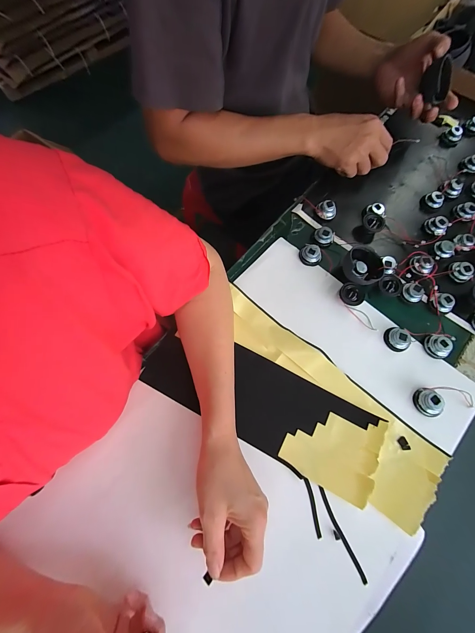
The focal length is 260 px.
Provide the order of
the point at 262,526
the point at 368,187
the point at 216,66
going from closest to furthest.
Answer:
the point at 262,526
the point at 216,66
the point at 368,187

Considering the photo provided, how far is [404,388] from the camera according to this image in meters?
0.368

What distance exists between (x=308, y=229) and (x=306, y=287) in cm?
10.8

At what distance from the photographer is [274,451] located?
13.02 inches

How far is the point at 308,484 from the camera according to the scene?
0.322 meters

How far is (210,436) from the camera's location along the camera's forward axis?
0.285 meters

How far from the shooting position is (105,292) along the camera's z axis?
0.187 meters

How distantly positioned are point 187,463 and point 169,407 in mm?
72

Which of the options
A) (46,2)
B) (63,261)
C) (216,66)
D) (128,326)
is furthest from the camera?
(46,2)

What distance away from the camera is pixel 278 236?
44.0 centimetres

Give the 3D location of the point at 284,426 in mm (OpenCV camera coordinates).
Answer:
(61, 144, 342)

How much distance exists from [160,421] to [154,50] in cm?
50.6

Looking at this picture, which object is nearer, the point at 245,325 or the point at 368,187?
the point at 245,325

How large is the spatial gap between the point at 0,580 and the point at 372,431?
42.6 centimetres

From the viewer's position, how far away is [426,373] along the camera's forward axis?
373 millimetres

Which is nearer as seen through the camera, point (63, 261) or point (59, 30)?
point (63, 261)

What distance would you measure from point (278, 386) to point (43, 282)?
0.960ft

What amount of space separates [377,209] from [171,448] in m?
0.493

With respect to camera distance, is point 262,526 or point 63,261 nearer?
point 63,261

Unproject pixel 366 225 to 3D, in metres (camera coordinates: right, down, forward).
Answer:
(0.216, -0.152, 0.435)

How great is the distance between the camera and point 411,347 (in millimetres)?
384

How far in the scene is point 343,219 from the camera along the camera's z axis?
454mm

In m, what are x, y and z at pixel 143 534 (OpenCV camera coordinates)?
(-0.107, 0.249, 0.298)
